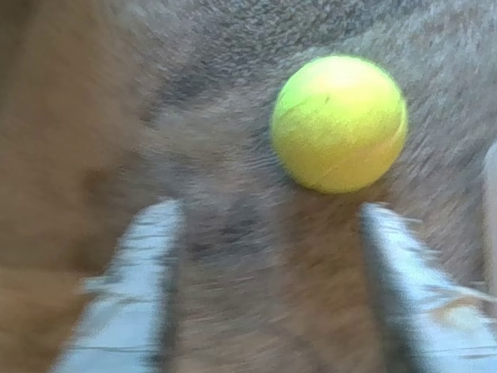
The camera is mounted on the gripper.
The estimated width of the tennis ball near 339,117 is 6.6 cm.
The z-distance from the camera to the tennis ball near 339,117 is 22.4 cm.
